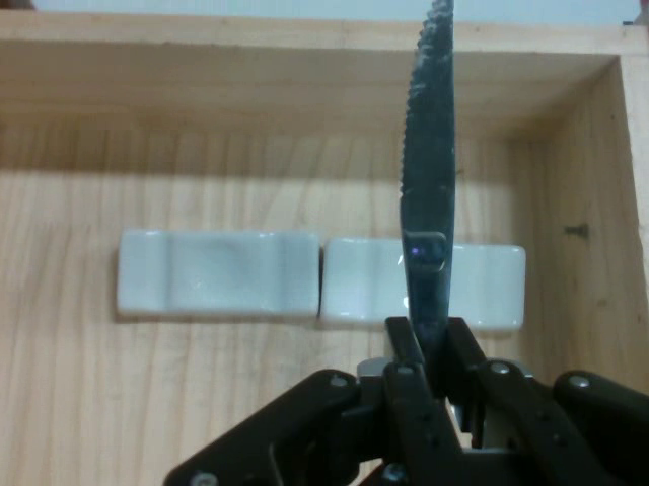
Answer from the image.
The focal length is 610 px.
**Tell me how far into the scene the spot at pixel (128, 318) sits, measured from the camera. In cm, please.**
33.9 cm.

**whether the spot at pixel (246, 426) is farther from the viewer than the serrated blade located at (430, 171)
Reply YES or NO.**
NO.

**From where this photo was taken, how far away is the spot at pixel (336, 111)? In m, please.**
0.341 m.

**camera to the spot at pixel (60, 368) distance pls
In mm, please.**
332 mm.

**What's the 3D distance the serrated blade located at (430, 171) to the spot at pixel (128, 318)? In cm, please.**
22.7 cm.

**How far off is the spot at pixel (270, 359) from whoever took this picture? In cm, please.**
33.5 cm.

